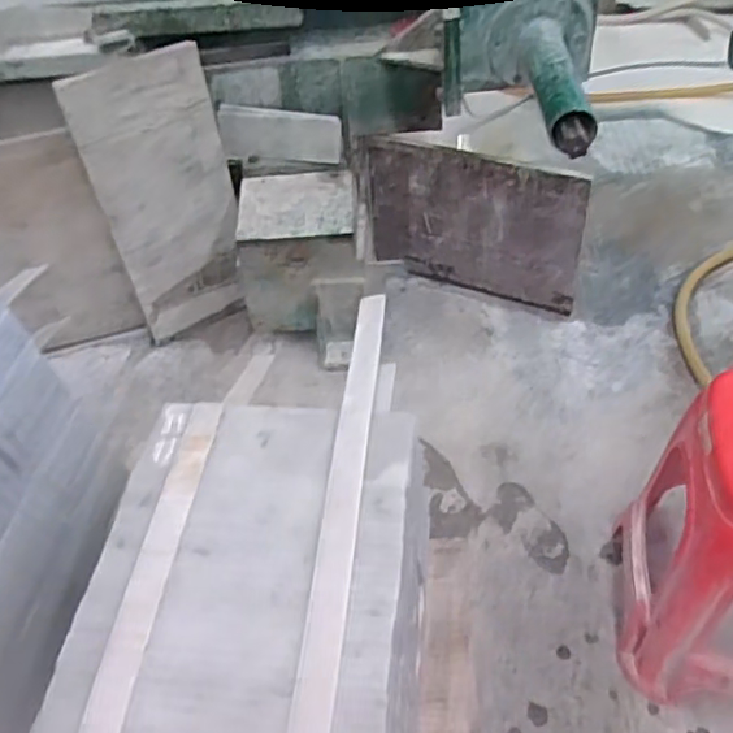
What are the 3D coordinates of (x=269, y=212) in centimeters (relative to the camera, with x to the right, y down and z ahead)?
(-22.3, -35.5, 170.9)

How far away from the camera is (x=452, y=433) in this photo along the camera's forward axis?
1.687 m

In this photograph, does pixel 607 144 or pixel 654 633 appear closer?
pixel 654 633

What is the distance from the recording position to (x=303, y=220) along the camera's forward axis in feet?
5.517

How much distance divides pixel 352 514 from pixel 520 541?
822 mm

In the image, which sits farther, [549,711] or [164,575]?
[549,711]

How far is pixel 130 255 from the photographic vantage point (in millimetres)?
1814

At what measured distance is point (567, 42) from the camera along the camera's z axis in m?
1.606

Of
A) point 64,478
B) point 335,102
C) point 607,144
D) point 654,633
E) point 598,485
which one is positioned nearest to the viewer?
point 64,478

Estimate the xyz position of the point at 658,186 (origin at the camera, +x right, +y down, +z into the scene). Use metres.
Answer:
(0.899, -0.554, 2.285)

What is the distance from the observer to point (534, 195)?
1718 mm

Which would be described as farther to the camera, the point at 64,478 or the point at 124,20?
the point at 124,20

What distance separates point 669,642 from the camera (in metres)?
1.160

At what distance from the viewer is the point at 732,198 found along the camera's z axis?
2176 millimetres

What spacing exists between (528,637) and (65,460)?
2.884 ft

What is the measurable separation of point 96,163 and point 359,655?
1.362m

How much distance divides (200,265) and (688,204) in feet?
4.681

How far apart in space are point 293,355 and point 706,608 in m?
1.156

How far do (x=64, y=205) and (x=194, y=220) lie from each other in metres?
0.305

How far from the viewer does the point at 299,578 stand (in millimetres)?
710

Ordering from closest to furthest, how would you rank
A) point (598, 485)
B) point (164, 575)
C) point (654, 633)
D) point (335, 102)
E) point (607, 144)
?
point (164, 575) → point (654, 633) → point (598, 485) → point (335, 102) → point (607, 144)

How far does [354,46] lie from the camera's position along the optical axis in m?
1.755

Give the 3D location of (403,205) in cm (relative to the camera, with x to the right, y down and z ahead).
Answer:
(9.7, -41.9, 193.5)
